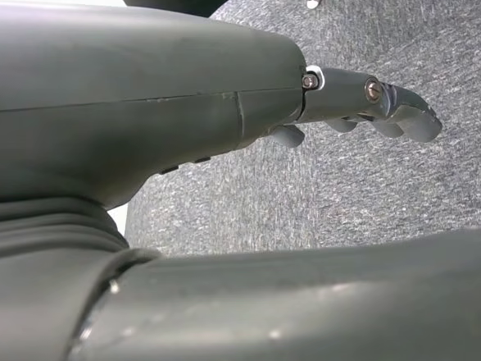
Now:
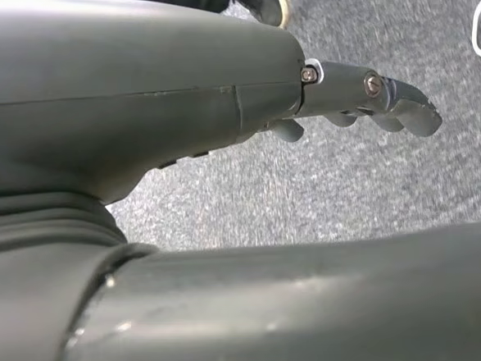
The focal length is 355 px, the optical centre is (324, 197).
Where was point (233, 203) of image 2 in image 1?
[253, 179]
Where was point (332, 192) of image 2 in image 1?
[360, 176]
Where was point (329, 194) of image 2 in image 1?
[357, 178]
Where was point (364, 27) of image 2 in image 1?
[408, 1]
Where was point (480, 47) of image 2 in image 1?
out of view
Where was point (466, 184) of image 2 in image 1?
out of view
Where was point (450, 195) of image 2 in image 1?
out of view
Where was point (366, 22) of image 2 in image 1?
out of view
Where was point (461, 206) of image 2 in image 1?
out of view
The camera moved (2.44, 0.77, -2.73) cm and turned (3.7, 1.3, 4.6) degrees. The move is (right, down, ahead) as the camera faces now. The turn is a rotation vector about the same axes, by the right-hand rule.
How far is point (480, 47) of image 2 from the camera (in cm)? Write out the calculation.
In image 1: out of view, so can't triangulate
Depth by eye ≈ 43.0 cm
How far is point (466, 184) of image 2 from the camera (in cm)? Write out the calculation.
In image 1: out of view, so can't triangulate
Depth by eye ≈ 42.2 cm
